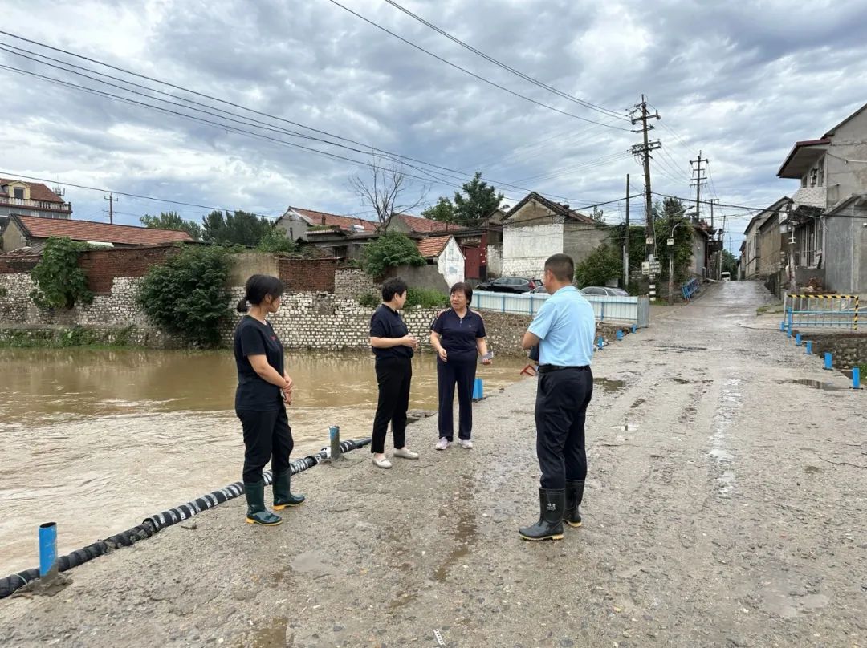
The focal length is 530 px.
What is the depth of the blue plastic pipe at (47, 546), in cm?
283.0
